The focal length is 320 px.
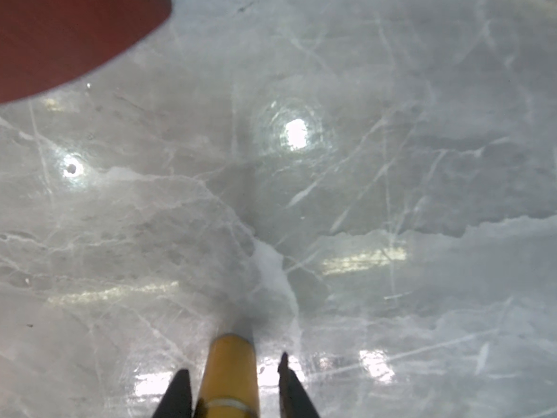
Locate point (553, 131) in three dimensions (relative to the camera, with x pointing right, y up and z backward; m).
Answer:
(0.087, 0.023, -0.116)

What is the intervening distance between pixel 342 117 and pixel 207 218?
0.06 m

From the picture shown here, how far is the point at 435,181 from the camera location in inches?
4.52

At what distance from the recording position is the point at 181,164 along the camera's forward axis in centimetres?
10.6

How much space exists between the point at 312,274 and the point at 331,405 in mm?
49

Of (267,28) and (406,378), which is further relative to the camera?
(406,378)

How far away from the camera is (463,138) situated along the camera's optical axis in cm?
11.3

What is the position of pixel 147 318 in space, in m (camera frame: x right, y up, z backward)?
(-0.049, -0.038, -0.114)

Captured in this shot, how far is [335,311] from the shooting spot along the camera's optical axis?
11.9 cm

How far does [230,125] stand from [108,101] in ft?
0.14

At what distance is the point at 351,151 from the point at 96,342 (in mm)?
114

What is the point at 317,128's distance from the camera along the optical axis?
10.9 cm

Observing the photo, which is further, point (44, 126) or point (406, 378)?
point (406, 378)

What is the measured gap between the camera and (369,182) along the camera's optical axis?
0.370 feet

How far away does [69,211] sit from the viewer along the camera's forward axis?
0.344ft

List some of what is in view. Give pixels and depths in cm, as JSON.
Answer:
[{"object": "lipstick", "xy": [229, 369], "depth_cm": 9.7}]

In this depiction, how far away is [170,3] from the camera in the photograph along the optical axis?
96mm
